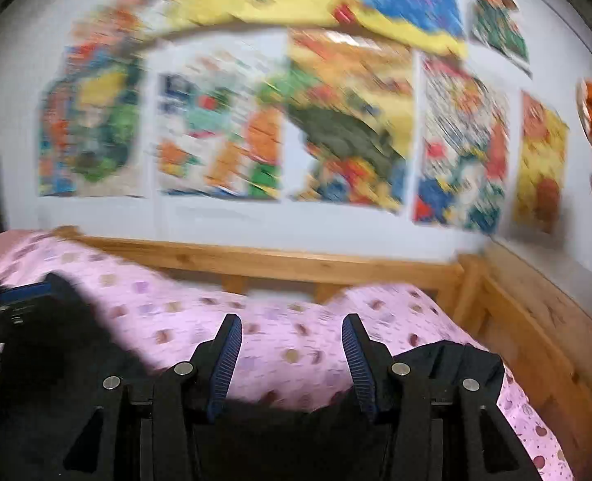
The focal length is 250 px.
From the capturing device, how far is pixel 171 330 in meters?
0.257

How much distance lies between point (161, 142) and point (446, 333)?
609 millimetres

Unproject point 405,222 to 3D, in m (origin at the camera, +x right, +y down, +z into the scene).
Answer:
(0.225, -0.040, 0.491)

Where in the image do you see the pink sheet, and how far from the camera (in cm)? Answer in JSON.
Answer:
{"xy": [287, 327], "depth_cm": 28.6}

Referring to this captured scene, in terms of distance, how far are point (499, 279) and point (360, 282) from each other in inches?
12.04

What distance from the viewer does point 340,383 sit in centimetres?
21.8

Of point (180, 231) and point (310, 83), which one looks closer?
point (310, 83)

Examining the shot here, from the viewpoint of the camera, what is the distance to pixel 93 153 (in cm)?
47.6

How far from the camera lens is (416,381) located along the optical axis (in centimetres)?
6.5

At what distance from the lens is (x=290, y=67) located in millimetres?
407

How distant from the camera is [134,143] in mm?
468

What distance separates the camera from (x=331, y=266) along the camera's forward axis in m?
0.462

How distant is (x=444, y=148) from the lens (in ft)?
1.422

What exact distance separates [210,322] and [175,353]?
5.9cm

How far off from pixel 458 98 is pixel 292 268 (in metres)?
0.500

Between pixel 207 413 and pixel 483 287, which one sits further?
pixel 483 287

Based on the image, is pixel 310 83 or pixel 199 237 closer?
pixel 310 83

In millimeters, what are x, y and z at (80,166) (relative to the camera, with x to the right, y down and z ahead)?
(-580, -213, 488)
